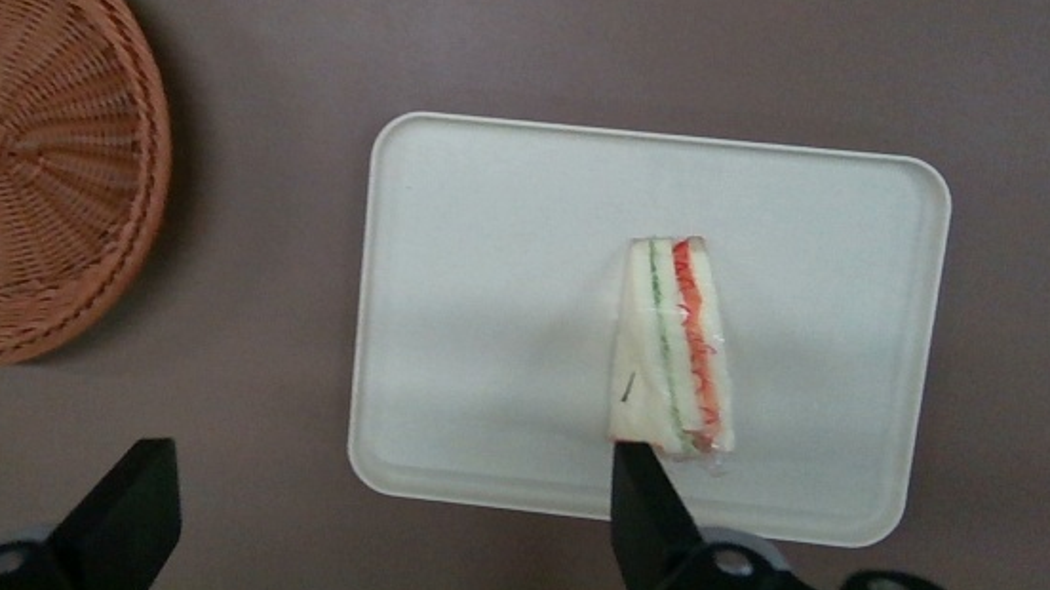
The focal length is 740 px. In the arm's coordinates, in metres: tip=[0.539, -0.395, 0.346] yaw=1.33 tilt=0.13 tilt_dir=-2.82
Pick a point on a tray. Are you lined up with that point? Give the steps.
Tray: at (503, 223)
Going straight down, the gripper lands at: (471, 261)
Gap right in the picture: about 0.022 m
Gap up in the picture: about 0.026 m
Picture right, in the arm's axes = (cos(yaw), sin(yaw)) = (cos(1.33), sin(1.33)) = (0.238, 0.971)
Picture up, in the arm's axes = (-sin(yaw), cos(yaw)) = (-0.971, 0.238)
Move = gap right * picture right + gap up * picture up = 0.022 * (0.238, 0.971) + 0.026 * (-0.971, 0.238) = (-0.020, 0.028) m
Target = tip + move = (0.539, -0.395) + (-0.020, 0.028) = (0.519, -0.367) m
Distance to move = sqrt((-0.020)^2 + 0.028^2) = 0.034 m
Lined up (within 0.02 m)? 0.034 >= 0.02, so no
